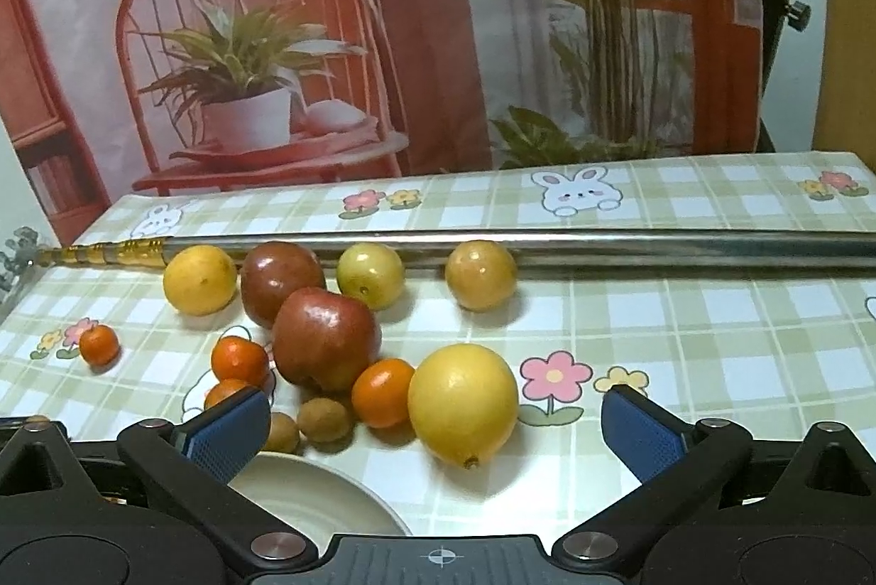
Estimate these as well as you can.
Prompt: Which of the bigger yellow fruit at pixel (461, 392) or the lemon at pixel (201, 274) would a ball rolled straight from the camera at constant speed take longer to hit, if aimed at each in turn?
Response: the lemon

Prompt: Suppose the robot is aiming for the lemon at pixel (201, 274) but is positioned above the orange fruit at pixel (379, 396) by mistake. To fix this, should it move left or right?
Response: left

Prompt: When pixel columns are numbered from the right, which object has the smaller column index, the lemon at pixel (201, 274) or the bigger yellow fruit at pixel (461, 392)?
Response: the bigger yellow fruit

